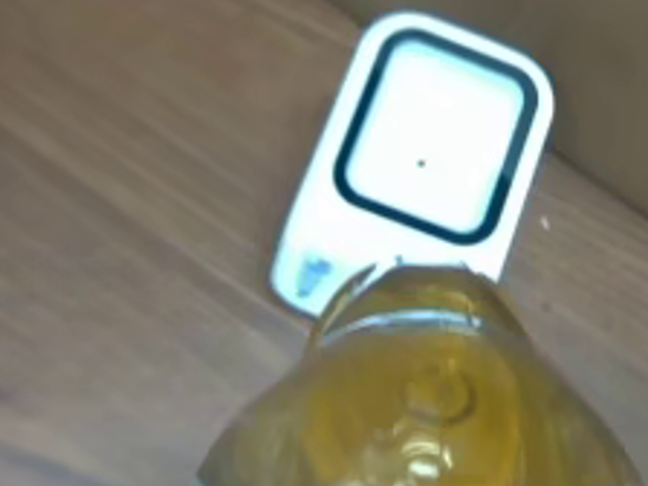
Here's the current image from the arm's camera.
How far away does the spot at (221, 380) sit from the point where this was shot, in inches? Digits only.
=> 16.4
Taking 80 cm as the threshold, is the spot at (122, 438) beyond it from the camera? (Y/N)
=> N.
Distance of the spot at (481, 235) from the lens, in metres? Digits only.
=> 0.382
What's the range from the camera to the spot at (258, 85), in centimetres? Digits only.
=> 48.4
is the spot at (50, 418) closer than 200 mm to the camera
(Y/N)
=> N.
